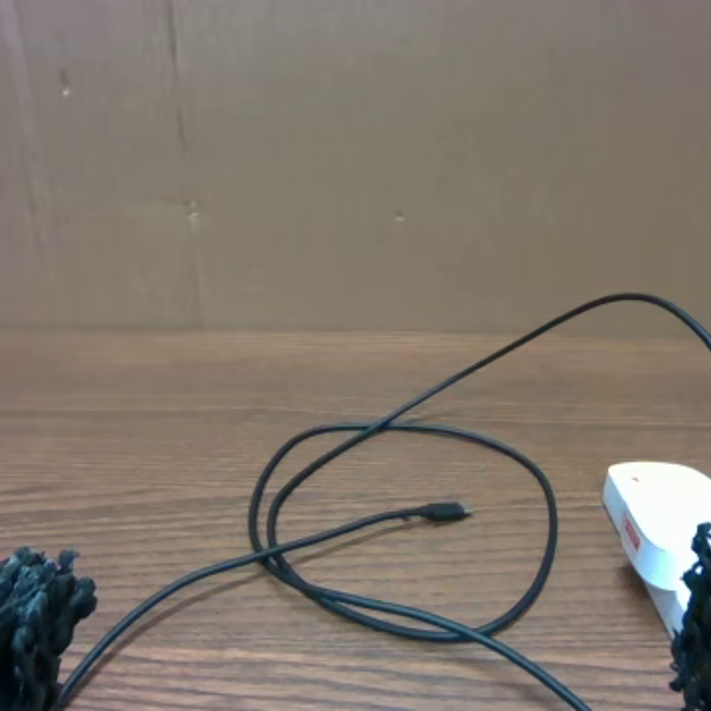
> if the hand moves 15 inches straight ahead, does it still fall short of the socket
No
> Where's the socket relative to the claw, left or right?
Right
